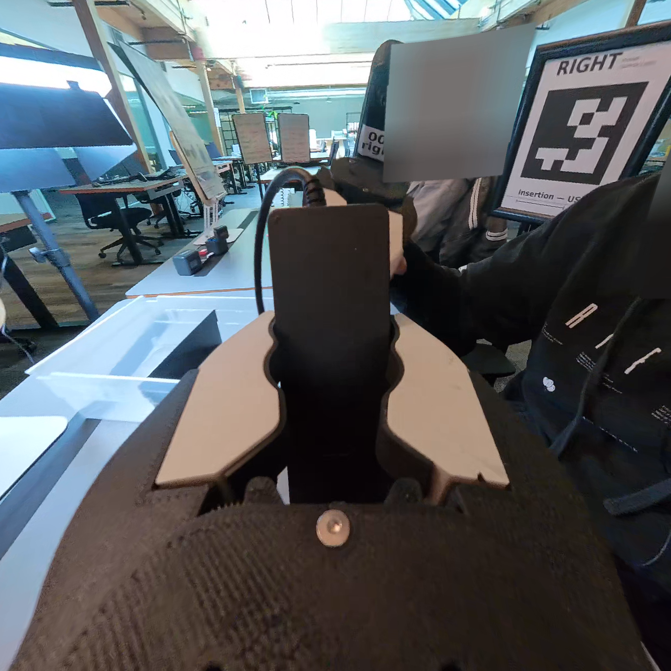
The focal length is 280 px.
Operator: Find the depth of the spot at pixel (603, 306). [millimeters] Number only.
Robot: 301
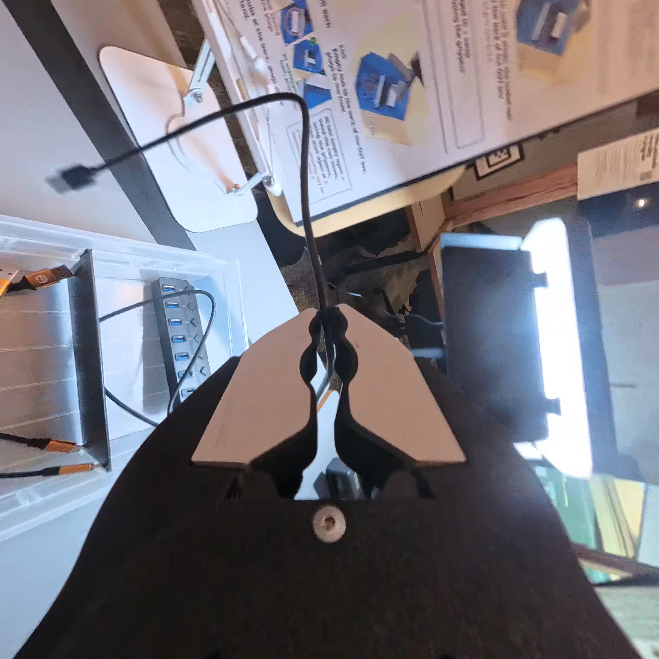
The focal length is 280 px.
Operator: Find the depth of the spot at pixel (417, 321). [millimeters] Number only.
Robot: 2179
